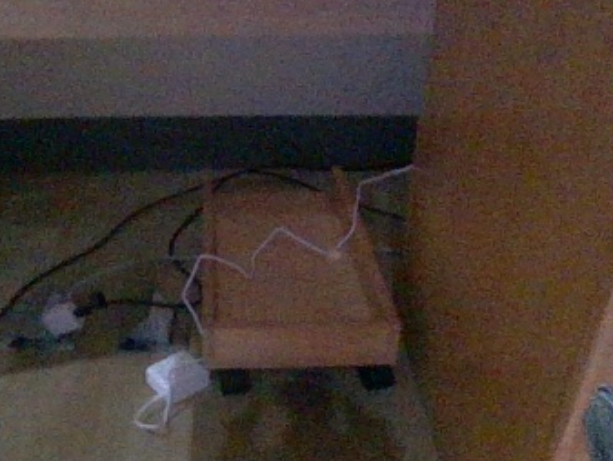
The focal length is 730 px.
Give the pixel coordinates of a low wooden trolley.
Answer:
(295, 283)

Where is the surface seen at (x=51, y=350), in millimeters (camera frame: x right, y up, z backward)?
(-371, -175, -1019)

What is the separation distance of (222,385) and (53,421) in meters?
0.23

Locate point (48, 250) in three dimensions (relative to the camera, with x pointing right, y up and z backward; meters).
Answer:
(-0.470, -0.036, -1.278)

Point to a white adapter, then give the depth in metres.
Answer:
[179, 376], 0.955 metres

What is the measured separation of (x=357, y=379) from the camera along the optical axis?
989mm

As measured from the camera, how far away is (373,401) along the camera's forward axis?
0.96 m

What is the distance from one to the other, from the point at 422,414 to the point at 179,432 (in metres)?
0.31

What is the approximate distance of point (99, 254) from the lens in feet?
4.17

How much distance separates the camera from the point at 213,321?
97.3 cm

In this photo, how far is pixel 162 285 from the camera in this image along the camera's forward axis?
3.931 feet

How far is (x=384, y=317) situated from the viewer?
0.99 m

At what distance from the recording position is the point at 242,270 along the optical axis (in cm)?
112.1

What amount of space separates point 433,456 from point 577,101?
50.7 centimetres

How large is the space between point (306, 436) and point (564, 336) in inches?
17.26

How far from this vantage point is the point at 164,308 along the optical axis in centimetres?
111.4
